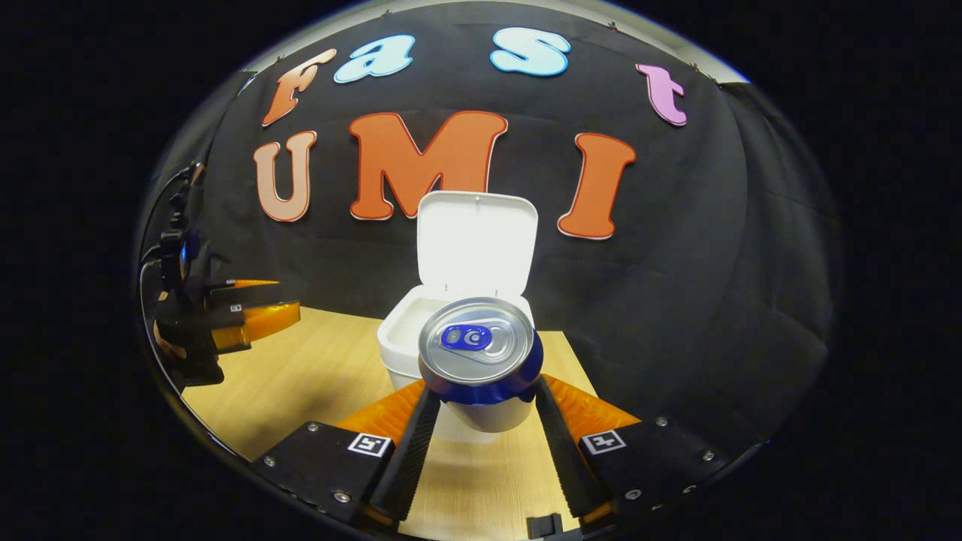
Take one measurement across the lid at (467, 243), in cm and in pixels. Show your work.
Real size ≈ 18.5 cm
Edges: (417, 241), (534, 247)
Apparent size = √((534 − 417)² + (247 − 241)²) = 117 px
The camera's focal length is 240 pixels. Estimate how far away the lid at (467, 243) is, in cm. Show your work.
Depth = focal length × real size ÷ apparent size = 240 × 18.5 ÷ 117 = 37.9 cm
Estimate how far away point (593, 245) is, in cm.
54.8
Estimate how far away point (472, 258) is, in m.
0.38
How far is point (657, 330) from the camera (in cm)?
51.5
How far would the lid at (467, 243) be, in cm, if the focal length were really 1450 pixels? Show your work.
Depth = focal length × real size ÷ apparent size = 1450 × 18.5 ÷ 117 = 229.3 cm
